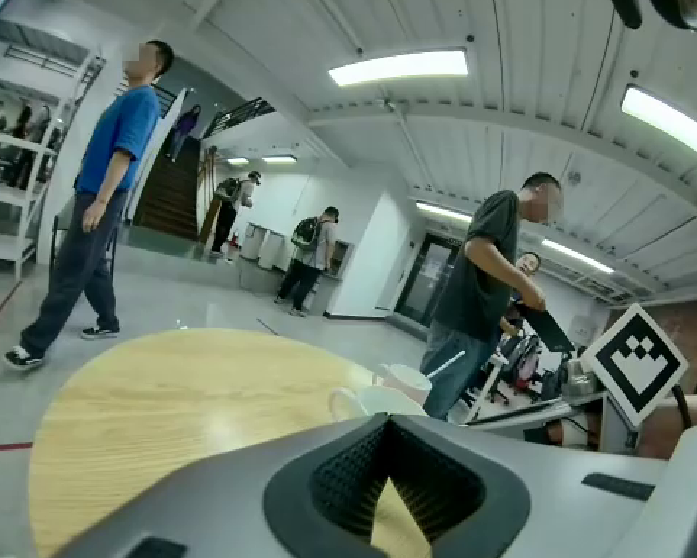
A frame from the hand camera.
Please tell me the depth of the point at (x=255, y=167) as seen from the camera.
6.18 meters

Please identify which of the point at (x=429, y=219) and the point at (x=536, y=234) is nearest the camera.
the point at (x=536, y=234)

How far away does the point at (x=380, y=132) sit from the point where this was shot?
3.09 meters

